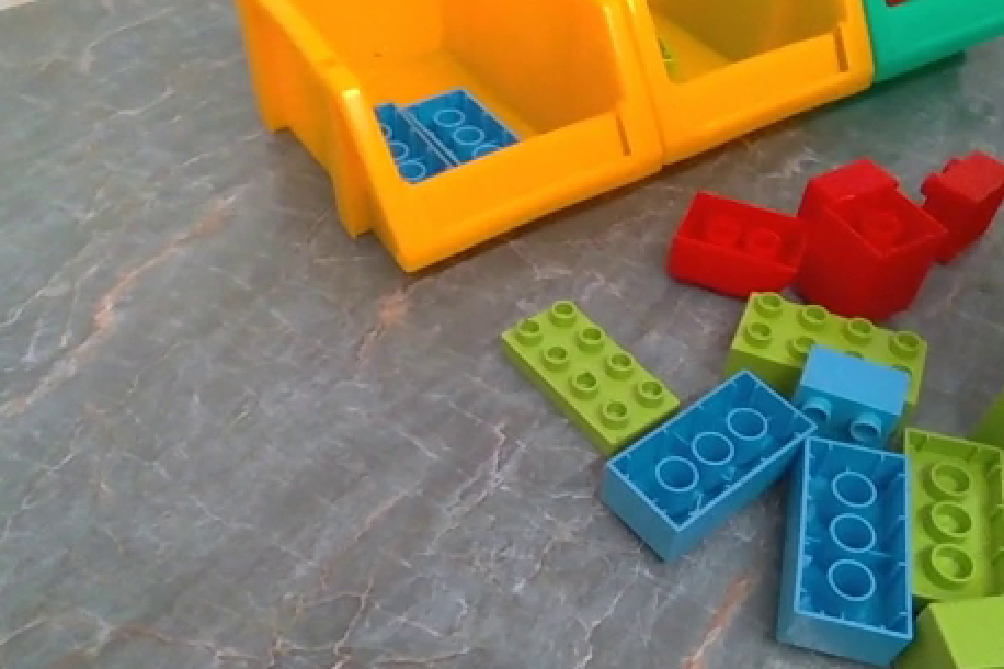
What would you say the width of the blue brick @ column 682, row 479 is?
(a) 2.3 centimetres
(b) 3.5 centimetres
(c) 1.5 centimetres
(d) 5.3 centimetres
(b)
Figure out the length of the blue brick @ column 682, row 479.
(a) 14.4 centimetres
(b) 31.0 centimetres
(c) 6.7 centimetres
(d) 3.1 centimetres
(c)
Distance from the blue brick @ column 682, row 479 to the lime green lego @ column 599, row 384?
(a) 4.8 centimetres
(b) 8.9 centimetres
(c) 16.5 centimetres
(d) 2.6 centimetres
(a)
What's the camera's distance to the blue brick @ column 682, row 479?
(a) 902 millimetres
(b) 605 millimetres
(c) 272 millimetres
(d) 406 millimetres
(c)
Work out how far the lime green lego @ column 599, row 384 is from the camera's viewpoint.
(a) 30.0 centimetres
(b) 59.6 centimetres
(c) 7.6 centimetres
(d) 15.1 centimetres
(a)
